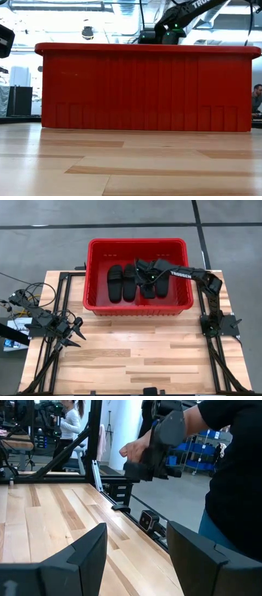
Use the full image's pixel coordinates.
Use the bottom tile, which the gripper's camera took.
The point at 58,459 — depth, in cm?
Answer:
The distance from the camera to the point at 58,459 is 73.4 centimetres.
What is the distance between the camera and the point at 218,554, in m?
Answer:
Looking through the camera, the point at 218,554 is about 0.067 metres away.
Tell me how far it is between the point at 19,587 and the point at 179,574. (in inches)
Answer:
Straight-line distance, the point at 19,587 to the point at 179,574: 3.0 inches.
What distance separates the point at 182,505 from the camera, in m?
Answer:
Along the camera's viewing axis, the point at 182,505 is 3.337 metres out.
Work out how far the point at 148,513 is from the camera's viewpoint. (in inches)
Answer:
The range from the camera to the point at 148,513 is 18.7 inches.
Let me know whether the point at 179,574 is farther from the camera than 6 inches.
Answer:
no
